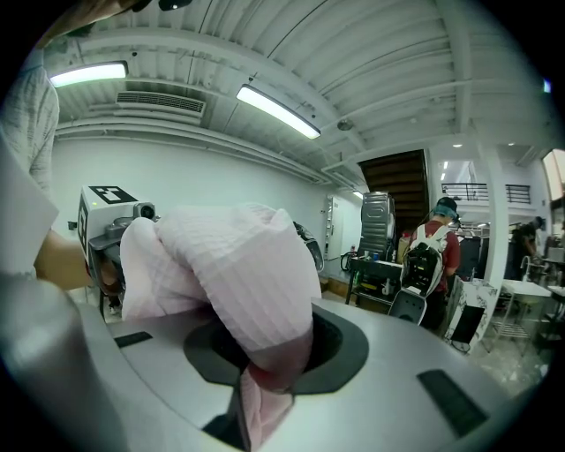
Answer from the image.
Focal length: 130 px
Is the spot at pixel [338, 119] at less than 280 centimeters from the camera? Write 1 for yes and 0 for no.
1
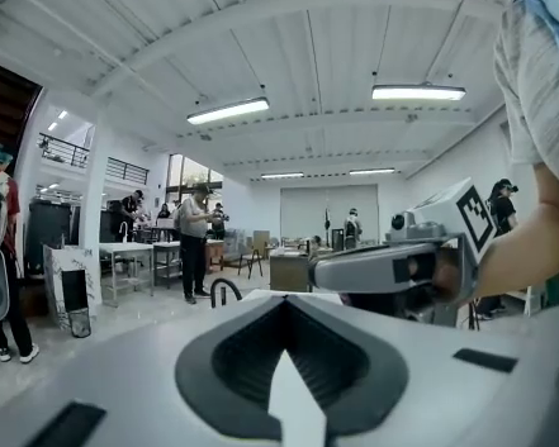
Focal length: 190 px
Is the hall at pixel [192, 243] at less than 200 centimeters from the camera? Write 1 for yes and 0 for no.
0
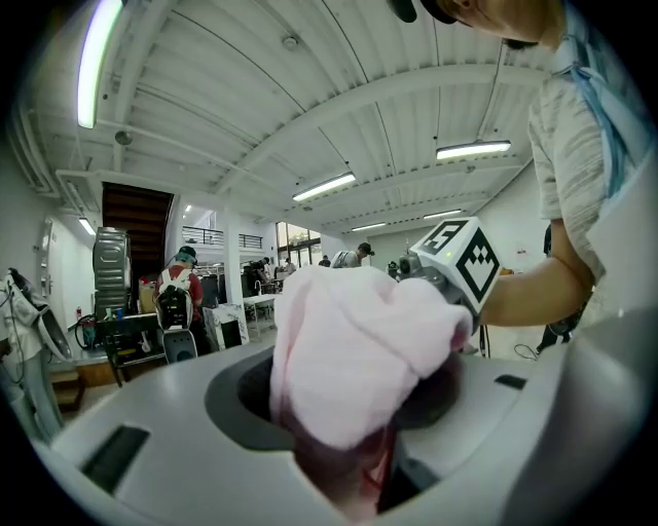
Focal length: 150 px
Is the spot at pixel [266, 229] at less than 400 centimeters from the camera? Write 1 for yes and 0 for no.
0
